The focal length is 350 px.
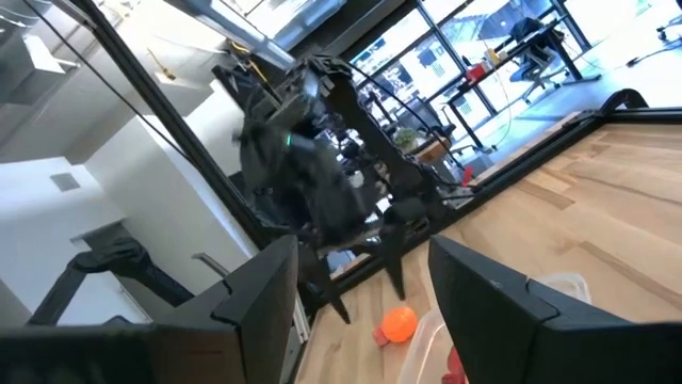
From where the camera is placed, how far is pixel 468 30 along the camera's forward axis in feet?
12.886

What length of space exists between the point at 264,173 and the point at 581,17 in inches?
184.19

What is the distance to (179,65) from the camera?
364.5 centimetres

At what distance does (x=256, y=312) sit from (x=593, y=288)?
1.354 ft

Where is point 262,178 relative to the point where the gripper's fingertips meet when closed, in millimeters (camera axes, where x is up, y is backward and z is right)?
(31, -236, -86)

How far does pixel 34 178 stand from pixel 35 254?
80.4 centimetres

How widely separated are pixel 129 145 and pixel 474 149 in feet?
12.032

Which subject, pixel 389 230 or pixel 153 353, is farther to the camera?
pixel 389 230

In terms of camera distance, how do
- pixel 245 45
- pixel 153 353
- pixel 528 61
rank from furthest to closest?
pixel 528 61 → pixel 245 45 → pixel 153 353

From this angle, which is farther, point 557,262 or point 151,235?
point 151,235

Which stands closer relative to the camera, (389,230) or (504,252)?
(389,230)

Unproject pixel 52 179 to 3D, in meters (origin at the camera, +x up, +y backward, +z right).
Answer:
(0.109, -3.331, -2.772)

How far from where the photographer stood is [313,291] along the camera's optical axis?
2.702ft

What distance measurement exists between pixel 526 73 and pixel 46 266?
5037 mm

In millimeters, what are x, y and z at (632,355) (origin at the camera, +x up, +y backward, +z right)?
(-21, -44, 38)

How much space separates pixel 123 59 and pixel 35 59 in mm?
2290

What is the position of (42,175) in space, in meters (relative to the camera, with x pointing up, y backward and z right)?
(0.148, -3.268, -2.821)

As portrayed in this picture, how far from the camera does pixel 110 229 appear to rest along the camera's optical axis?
357.0 centimetres

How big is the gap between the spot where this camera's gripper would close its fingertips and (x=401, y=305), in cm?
51.5

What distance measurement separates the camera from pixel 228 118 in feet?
12.721

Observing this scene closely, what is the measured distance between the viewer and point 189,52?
11.743 feet

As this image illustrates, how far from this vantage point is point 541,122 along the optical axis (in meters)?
3.507

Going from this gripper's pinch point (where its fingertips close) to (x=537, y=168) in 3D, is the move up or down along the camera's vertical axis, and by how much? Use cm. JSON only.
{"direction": "up", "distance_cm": 6.6}

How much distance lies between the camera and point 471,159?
3.682 metres

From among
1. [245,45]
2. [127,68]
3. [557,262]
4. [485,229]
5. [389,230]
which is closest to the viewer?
[389,230]

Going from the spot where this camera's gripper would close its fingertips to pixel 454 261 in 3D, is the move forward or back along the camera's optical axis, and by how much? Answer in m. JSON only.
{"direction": "back", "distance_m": 0.019}

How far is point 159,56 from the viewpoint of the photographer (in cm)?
330.9
